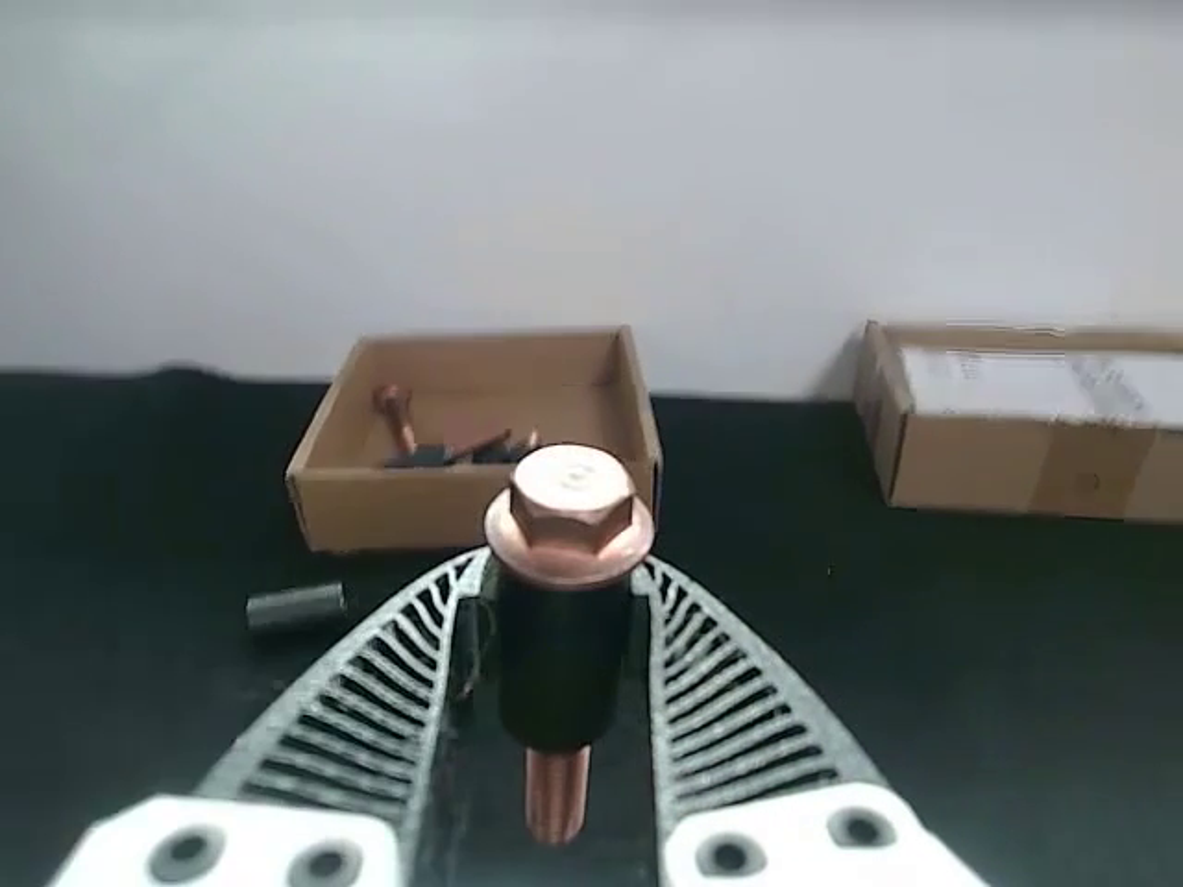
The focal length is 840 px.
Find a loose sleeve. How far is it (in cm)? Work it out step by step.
Pixel: (298, 603)
Opposite edges: (247, 617), (344, 598)
Size in pixels = sqrt((344 - 247)^2 + (617 - 598)^2) = 99 px
Physical size ≈ 3.7 cm
Distance from the camera = focal length * physical size / size in pixels = 840 * 3.7 / 99 = 31.4 cm
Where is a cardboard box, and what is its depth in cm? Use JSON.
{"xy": [337, 496], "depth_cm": 35.8}
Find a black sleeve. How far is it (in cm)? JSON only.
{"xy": [559, 655], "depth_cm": 11.8}
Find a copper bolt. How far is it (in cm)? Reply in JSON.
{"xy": [570, 505], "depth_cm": 11.1}
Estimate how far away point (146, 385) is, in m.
0.547
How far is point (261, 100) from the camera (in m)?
0.450
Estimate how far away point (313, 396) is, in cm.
52.7
